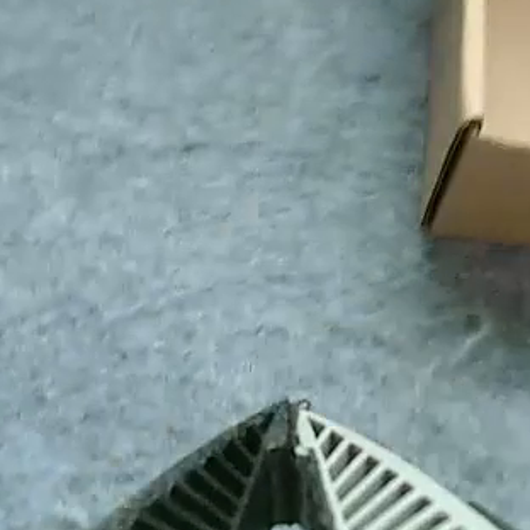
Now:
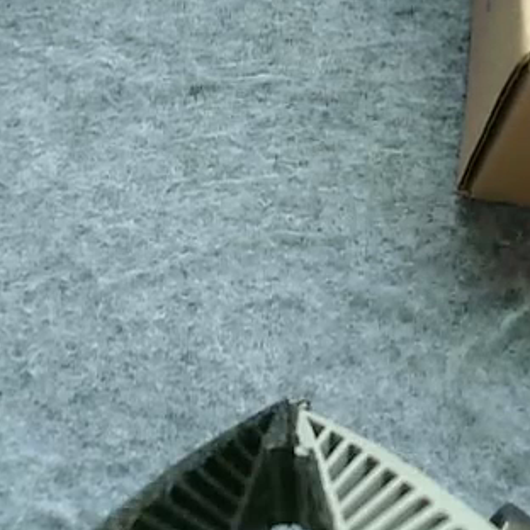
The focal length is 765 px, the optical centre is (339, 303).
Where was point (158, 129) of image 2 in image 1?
[156, 183]
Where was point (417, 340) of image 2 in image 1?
[388, 361]
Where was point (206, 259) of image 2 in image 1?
[200, 294]
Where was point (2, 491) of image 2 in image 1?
[21, 498]
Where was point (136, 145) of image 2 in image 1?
[136, 196]
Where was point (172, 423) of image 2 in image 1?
[172, 437]
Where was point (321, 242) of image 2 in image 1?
[302, 278]
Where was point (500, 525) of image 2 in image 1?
hidden
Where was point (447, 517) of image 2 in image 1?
on the gripper
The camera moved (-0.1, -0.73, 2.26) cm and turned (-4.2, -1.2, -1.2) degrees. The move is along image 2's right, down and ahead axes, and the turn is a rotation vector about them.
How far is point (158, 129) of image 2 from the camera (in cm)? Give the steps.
In image 1: (156, 183)
Lens distortion: small
Without the rotation = (156, 183) rotated by (4.2, 1.2, 1.2) degrees = (174, 122)
Parallax in x = 174 - 158 = 16 px
Pixels from centre = 174 - 339 = -165 px
Depth = (focal length · move right - pixels from centre · move ahead) / parallax = (765 · (-0.1) - (-165) · 2.26) / 16 = (-76.5 - (-372.9)) / 16 = 296.4 / 16 = 18.5 cm
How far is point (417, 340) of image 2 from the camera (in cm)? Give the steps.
In image 1: (388, 361)
Lens distortion: small
Without the rotation = (388, 361) rotated by (4.2, 1.2, 1.2) degrees = (403, 306)
Parallax in y = 306 - 340 = -34 px
Pixels from centre = 306 - 303 = 3 px
Depth = (focal length · move down - pixels from centre · move ahead) / parallax = (765 · (-0.73) - 3 · 2.26) / (-34) = (-558.45 - 6.78) / (-34) = -565.23 / (-34) = 16.6 cm
